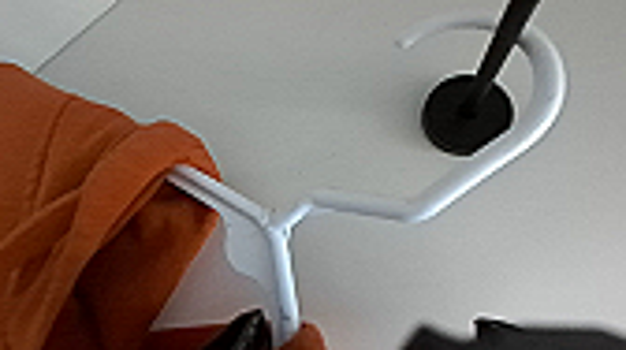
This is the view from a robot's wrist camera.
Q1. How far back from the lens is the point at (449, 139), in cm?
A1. 18.0 cm

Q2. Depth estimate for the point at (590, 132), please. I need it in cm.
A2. 17.5 cm

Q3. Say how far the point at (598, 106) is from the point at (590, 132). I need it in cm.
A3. 1.6 cm

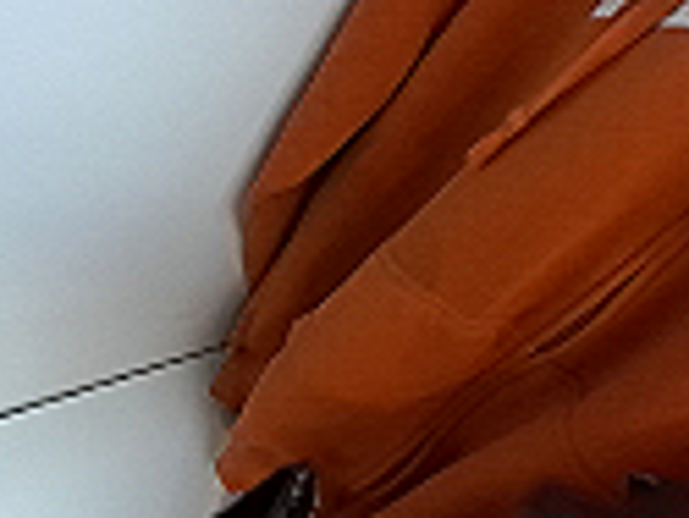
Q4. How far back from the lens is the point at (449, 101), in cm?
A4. 33.2 cm

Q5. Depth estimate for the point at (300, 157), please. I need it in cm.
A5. 37.5 cm

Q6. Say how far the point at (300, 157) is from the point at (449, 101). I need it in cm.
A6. 11.6 cm

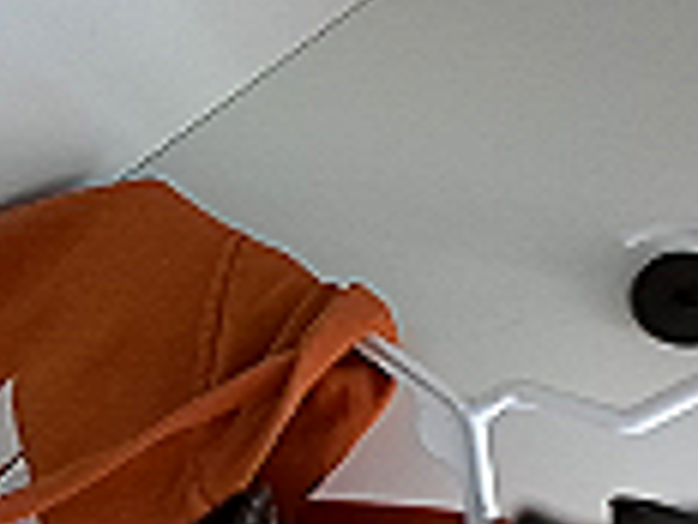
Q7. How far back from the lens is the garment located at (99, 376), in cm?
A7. 24.0 cm

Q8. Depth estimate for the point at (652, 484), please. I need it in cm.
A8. 23.7 cm

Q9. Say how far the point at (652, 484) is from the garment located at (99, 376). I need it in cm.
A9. 25.2 cm

